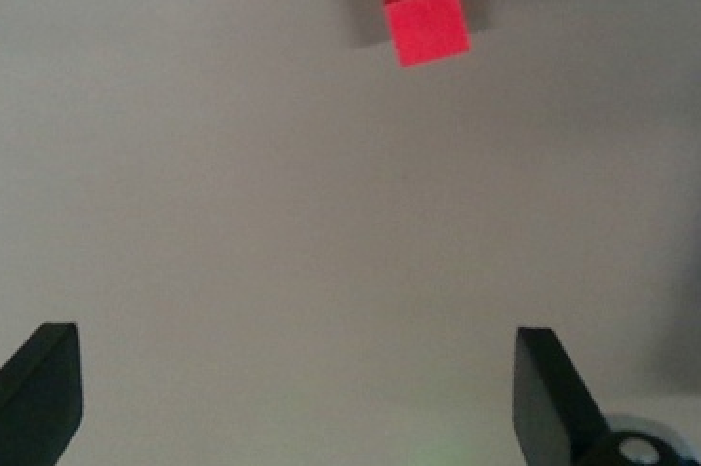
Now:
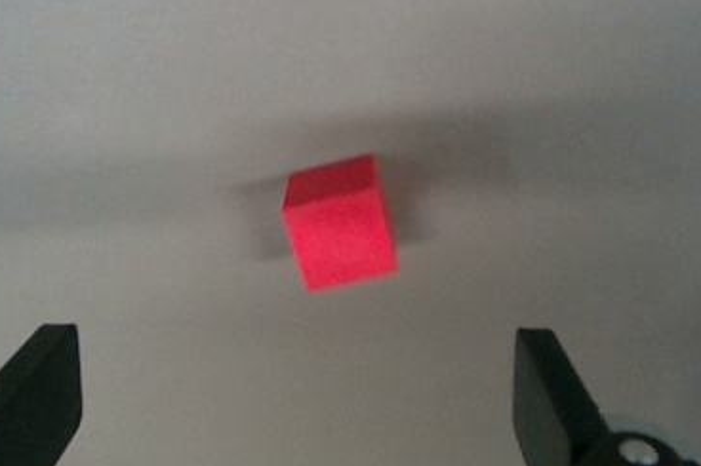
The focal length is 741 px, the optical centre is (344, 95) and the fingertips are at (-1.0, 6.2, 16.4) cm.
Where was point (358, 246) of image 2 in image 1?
[439, 30]
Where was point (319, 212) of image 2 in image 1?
[408, 5]
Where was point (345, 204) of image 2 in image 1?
[428, 0]
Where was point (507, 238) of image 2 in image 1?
[553, 26]
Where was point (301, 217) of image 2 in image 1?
[401, 9]
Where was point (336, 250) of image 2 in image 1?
[422, 33]
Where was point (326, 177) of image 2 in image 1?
out of view
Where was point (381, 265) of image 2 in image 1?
[457, 46]
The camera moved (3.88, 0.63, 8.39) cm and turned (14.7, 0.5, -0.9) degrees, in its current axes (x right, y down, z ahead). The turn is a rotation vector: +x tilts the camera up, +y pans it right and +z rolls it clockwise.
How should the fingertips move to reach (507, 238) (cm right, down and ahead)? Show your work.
In image 1: (553, 26)
Lens distortion: small
Without the rotation = (553, 26) rotated by (-14.7, -0.5, 0.9) degrees = (548, 221)
Parallax in x = 548 - 507 = 41 px
Pixels from centre = 548 - 344 = 204 px
Depth = (focal length × move right - pixels from centre × move ahead) / parallax = (741 × 3.88 - 204 × 8.39) / 41 = (2875.08 - 1711.56) / 41 = 1163.52 / 41 = 28.4 cm
Right of the camera = (x - centre x) × depth / focal length = (507 - 344) × 28.4 / 741 = 6.2 cm
Down from the camera = (y - centre y) × depth / focal length = (238 - 95) × 28.4 / 741 = 5.5 cm
From the fingertips = (right, down, depth) - fingertips = (6.2, 5.5, 28.4) - (-1.0, 6.2, 16.4) = (7.2, -0.7, 12.0) cm
Would closing now pinch that exact spot? no
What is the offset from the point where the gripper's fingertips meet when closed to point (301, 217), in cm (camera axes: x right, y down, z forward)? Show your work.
In image 1: (401, 9)
Lens distortion: small
Without the rotation = (401, 9) rotated by (-14.7, -0.5, 0.9) degrees = (394, 201)
Parallax in x = 394 - 301 = 93 px
Pixels from centre = 394 - 344 = 50 px
Depth = (focal length × move right - pixels from centre × move ahead) / parallax = (741 × 3.88 - 50 × 8.39) / 93 = (2875.08 - 419.5) / 93 = 2455.58 / 93 = 26.4 cm
Right of the camera = (x - centre x) × depth / focal length = (301 - 344) × 26.4 / 741 = -1.5 cm
Down from the camera = (y - centre y) × depth / focal length = (217 - 95) × 26.4 / 741 = 4.3 cm
From the fingertips = (right, down, depth) - fingertips = (-1.5, 4.3, 26.4) - (-1.0, 6.2, 16.4) = (-0.5, -1.9, 10.0) cm
Would closing now pinch that exact spot? no
